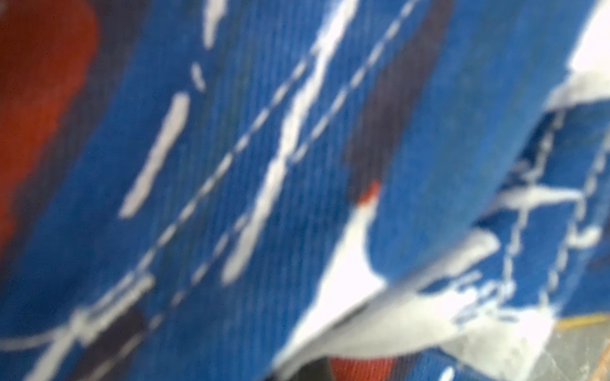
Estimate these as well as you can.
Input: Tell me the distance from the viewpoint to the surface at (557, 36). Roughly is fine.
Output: Around 6 cm.
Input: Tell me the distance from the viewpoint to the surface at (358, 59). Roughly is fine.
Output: Around 6 cm.
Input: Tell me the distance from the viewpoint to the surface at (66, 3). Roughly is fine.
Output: Around 5 cm.
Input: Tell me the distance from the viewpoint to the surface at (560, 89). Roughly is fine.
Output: Around 6 cm.
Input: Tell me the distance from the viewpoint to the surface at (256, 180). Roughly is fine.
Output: Around 6 cm.
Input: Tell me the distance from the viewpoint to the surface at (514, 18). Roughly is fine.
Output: Around 6 cm.
